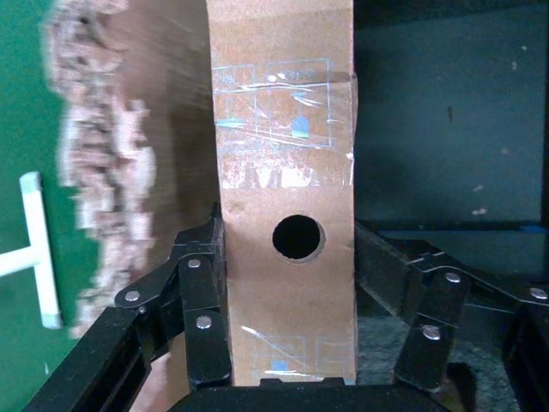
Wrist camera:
which one is more distant the surface at (x=15, y=229) or the surface at (x=307, y=270)
A: the surface at (x=15, y=229)
B: the surface at (x=307, y=270)
Answer:
A: the surface at (x=15, y=229)
Quick one: how much further out is the surface at (x=40, y=187) than the surface at (x=461, y=30)?
A: 0.107 metres
B: 0.066 metres
C: 0.040 metres
D: 0.173 metres
Answer:
A: 0.107 metres
Which one is closer up, the surface at (x=346, y=172) or the surface at (x=545, y=81)?
A: the surface at (x=545, y=81)
B: the surface at (x=346, y=172)
Answer:
B: the surface at (x=346, y=172)
